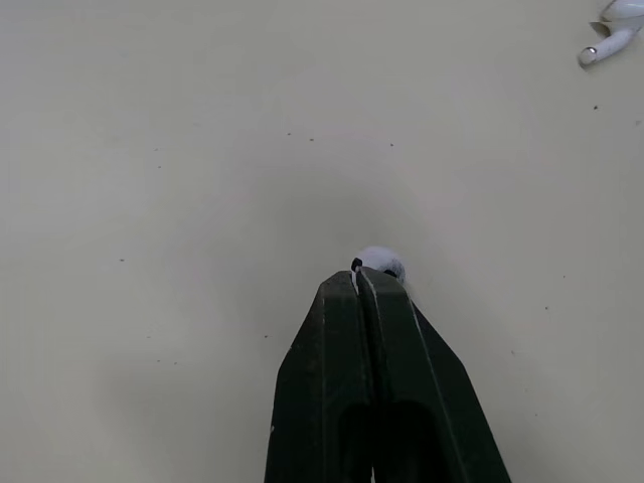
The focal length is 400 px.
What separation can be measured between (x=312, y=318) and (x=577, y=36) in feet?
0.485

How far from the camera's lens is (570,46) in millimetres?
141

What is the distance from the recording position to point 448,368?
0.063 meters

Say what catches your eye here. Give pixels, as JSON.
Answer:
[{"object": "small white earbud", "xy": [380, 262]}]

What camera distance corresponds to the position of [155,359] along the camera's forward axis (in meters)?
0.096

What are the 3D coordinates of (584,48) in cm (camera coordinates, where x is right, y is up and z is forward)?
(9.5, 7.1, 14.2)

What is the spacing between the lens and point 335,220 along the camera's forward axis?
0.367 feet

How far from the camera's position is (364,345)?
0.219 feet

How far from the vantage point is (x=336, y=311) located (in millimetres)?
72

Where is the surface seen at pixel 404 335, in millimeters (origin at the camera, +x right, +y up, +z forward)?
(14, -16, 66)

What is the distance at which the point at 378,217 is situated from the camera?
0.114 meters

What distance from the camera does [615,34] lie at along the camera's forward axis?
14.0 centimetres

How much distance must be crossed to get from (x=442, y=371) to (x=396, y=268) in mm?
49
